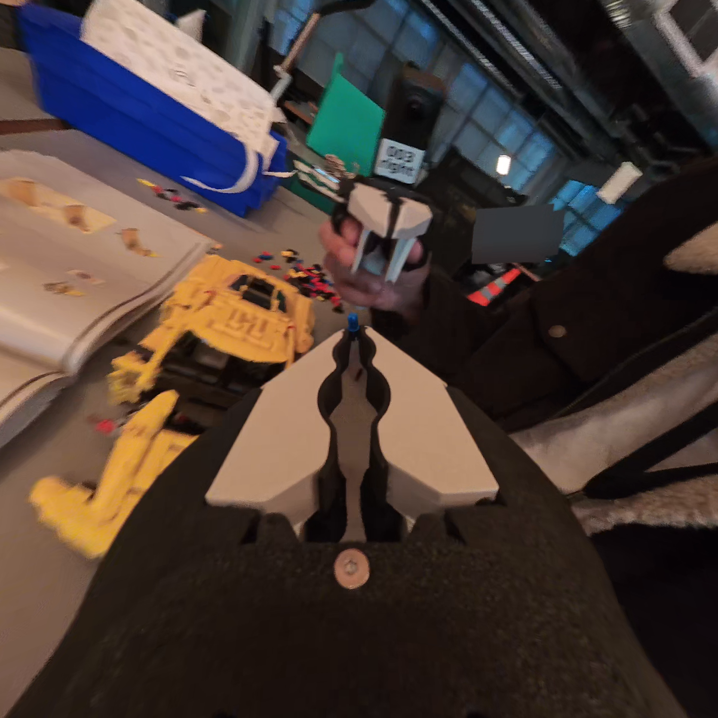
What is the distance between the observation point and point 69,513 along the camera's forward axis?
0.13m

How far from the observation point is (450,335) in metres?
0.41

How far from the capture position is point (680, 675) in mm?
171

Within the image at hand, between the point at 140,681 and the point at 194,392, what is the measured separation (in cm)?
16.8

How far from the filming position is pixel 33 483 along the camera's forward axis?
155 millimetres

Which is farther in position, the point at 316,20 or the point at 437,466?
the point at 316,20

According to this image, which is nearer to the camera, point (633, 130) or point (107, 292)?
point (107, 292)

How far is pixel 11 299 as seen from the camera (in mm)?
181

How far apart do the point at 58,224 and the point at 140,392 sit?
0.695ft

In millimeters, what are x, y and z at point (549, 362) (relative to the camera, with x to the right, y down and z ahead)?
(216, 4, 342)

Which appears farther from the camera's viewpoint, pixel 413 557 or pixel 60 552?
pixel 60 552

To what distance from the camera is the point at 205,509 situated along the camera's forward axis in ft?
0.20

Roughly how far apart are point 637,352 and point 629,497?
126 millimetres

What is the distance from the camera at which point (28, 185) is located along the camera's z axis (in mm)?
287

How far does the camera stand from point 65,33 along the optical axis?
33.9 centimetres

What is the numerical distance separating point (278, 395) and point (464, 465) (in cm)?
5.6

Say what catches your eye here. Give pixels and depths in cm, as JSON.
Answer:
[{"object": "yellow car", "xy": [217, 334], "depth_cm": 19.9}, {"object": "small blue peg", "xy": [352, 323], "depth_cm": 13.9}, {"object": "desk", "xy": [46, 575], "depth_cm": 13.7}]

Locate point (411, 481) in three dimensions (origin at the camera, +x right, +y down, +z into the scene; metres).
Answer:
(0.012, 0.028, 0.068)
